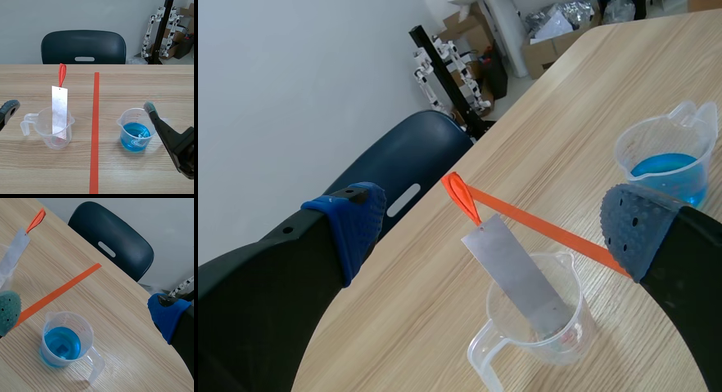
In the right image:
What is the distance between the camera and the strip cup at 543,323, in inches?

13.6 inches

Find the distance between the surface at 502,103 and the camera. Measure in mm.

2384 millimetres

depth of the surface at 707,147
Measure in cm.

32.9 centimetres

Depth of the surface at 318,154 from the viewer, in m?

1.213 metres

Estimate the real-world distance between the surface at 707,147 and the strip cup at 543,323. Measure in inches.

9.9 inches

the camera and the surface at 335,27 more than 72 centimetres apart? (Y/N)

Y

